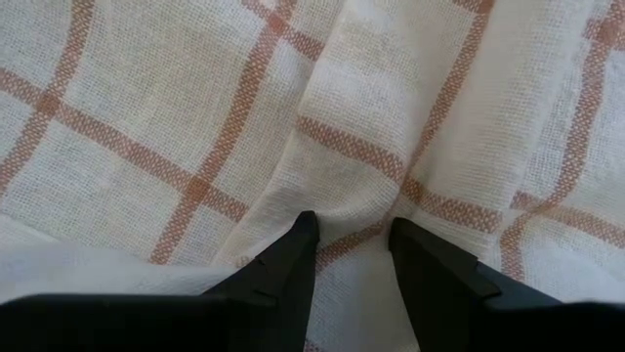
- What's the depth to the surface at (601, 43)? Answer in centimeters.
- 10.2 cm
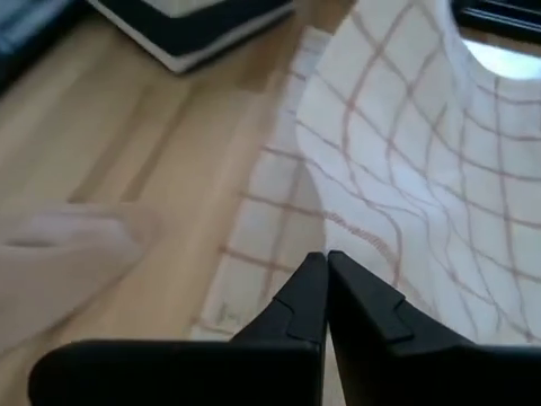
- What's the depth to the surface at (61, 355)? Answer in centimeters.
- 3.6 cm
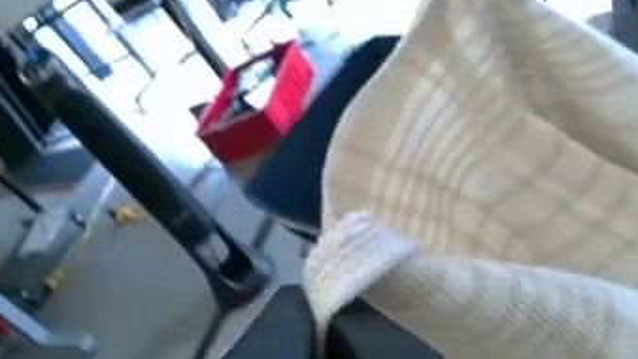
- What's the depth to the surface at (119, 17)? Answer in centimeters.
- 288.7 cm
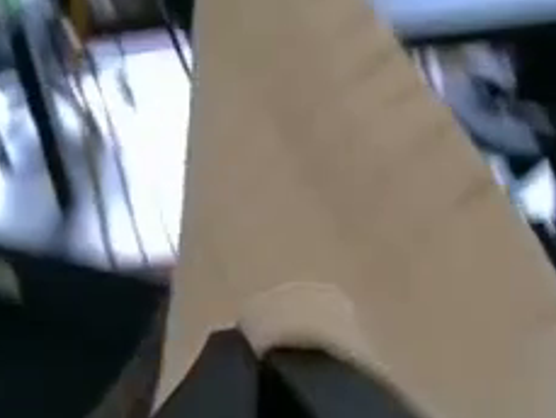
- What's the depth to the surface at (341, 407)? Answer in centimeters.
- 8.2 cm
